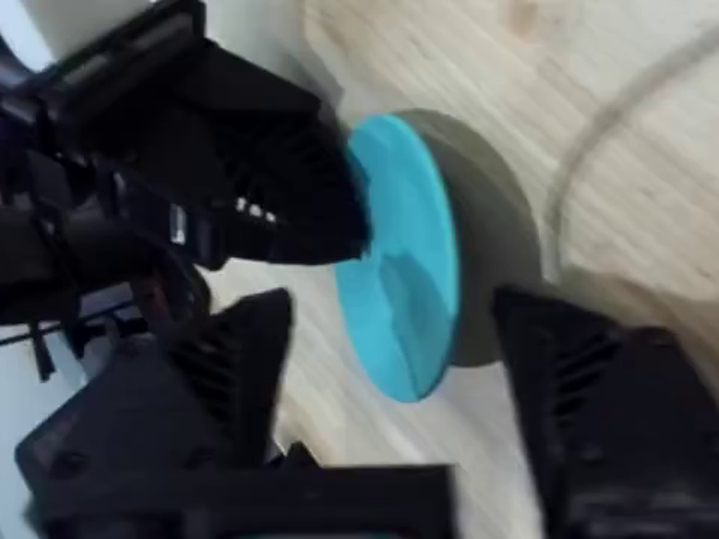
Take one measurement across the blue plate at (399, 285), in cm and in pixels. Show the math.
Actual size ≈ 11.1 cm
Opposite edges: (397, 119), (397, 399)
Size in the image = 399 − 119 = 280 px
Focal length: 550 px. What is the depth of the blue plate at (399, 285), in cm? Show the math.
Distance from the camera = focal length × actual size / size in the image = 550 × 11.1 / 280 = 21.8 cm
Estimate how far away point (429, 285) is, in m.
0.20
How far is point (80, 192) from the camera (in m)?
0.21
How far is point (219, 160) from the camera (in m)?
0.21
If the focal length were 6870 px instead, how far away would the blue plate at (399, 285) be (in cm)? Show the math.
Distance from the camera = focal length × actual size / size in the image = 6870 × 11.1 / 280 = 272.3 cm
